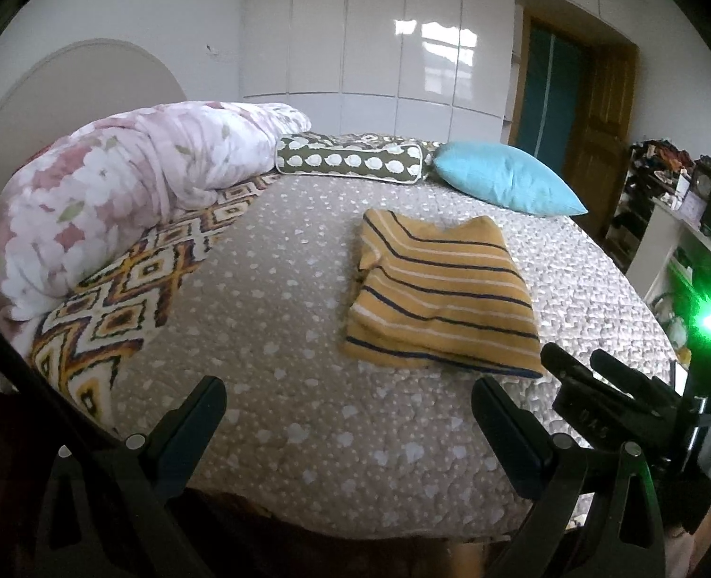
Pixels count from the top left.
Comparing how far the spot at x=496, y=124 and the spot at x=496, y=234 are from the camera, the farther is the spot at x=496, y=124.
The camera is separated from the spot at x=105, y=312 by 299 mm.
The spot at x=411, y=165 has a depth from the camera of 661 mm.
